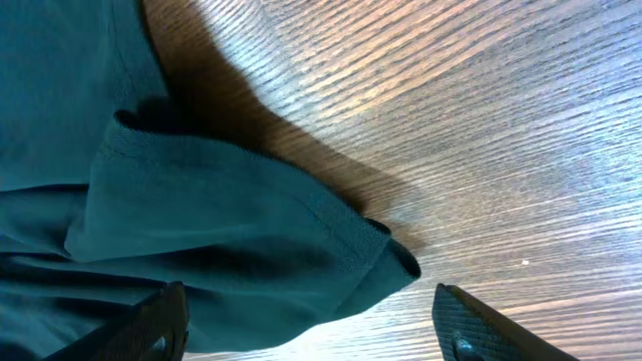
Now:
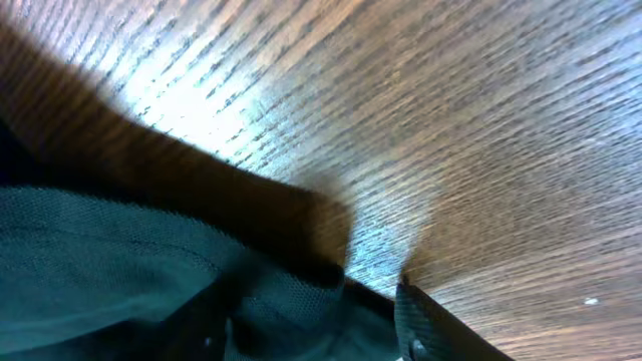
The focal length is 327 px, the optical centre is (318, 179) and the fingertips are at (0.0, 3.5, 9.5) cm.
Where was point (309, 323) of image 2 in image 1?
[365, 253]
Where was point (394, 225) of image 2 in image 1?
[421, 200]
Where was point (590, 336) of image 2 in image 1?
[523, 285]
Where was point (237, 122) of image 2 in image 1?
[343, 124]
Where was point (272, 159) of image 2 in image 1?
[358, 149]
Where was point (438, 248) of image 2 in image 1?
[444, 218]
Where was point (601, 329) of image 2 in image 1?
[530, 281]
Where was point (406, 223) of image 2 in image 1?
[429, 200]
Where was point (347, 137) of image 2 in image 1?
[408, 144]
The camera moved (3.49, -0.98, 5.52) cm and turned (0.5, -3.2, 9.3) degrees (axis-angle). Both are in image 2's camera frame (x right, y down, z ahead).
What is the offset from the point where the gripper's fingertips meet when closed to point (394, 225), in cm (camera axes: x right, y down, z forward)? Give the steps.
Match in image 1: (421, 200)
Lens distortion: small
Without the rotation = (421, 200) rotated by (-0.5, 3.2, -9.3) degrees = (444, 185)
Disparity in x = 444 - 394 = 50 px
Pixels from centre = 444 - 318 = 126 px
Depth = (focal length × move right - pixels from centre × move ahead) / disparity = (327 × 3.49 - 126 × 5.52) / 50 = (1141.23 - 695.52) / 50 = 445.71 / 50 = 8.9 cm
Right of the camera = (x - centre x) × depth / focal length = (394 - 318) × 8.9 / 327 = 2.1 cm
Down from the camera = (y - centre y) × depth / focal length = (225 - 179) × 8.9 / 327 = 1.3 cm
Offset = (right, down, depth) - fingertips = (2.1, 1.3, 8.9) - (0.0, 3.5, 9.5) = (2.1, -2.2, -0.6) cm
Between the fingers? no
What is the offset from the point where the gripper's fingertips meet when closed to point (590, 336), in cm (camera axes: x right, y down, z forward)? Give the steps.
Match in image 1: (523, 285)
Lens distortion: small
Without the rotation = (523, 285) rotated by (-0.5, 3.2, -9.3) degrees = (565, 255)
Disparity in y = 255 - 336 = -81 px
Pixels from centre = 255 - 179 = 76 px
Depth = (focal length × move down - pixels from centre × move ahead) / disparity = (327 × (-0.98) - 76 × 5.52) / (-81) = (-320.46 - 419.52) / (-81) = -739.98 / (-81) = 9.1 cm
Right of the camera = (x - centre x) × depth / focal length = (590 - 318) × 9.1 / 327 = 7.6 cm
Down from the camera = (y - centre y) × depth / focal length = (336 - 179) × 9.1 / 327 = 4.4 cm
Offset = (right, down, depth) - fingertips = (7.6, 4.4, 9.1) - (0.0, 3.5, 9.5) = (7.6, 0.9, -0.4) cm
Between the fingers? no
